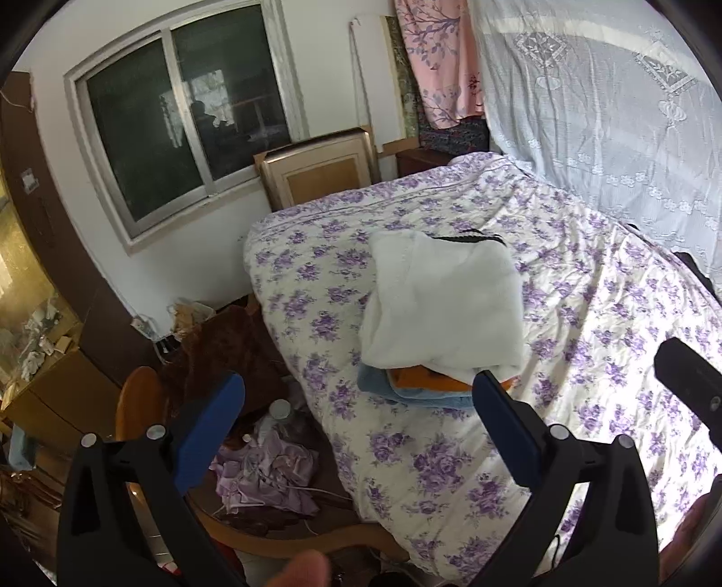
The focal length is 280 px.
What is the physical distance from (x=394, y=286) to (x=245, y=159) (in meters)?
1.28

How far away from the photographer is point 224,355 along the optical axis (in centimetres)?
57.6

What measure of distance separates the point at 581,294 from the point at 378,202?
59.4 centimetres

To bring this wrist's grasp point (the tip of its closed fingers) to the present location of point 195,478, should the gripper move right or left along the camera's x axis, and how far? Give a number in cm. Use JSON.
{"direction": "left", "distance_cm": 4.8}

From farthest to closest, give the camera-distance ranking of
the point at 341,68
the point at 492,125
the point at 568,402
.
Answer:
the point at 341,68, the point at 492,125, the point at 568,402

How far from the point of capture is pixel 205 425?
0.07 m

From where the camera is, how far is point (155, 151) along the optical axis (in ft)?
3.03

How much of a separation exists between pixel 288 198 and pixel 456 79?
40.31 inches

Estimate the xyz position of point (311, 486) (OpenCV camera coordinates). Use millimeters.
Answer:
(-113, 461, 550)

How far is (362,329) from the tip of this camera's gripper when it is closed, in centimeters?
16.4

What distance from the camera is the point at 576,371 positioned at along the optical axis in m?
0.31

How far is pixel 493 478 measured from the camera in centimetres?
22.8

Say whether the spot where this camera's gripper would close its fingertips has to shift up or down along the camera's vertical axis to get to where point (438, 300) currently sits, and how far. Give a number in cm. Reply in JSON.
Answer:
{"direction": "up", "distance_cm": 3.1}

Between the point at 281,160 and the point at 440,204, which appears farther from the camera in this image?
the point at 281,160

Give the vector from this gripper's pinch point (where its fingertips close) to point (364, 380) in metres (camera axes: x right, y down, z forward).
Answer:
(0.009, 0.072, 0.210)

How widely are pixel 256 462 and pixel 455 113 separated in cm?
151.2

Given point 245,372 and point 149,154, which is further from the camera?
point 149,154

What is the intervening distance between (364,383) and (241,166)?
131.0 centimetres

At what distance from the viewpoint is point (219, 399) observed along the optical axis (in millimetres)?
83

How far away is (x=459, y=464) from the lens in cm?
26.1

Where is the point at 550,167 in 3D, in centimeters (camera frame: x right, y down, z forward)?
(69.4, -46.3, 73.9)

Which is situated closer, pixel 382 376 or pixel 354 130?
pixel 382 376

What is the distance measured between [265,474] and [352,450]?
13.35 inches

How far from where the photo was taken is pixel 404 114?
4.282 feet

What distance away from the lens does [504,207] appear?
2.223 feet

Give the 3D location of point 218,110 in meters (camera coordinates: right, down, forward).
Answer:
(-0.667, -0.887, 0.981)

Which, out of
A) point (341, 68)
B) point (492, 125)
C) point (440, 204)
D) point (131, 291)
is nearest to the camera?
point (440, 204)
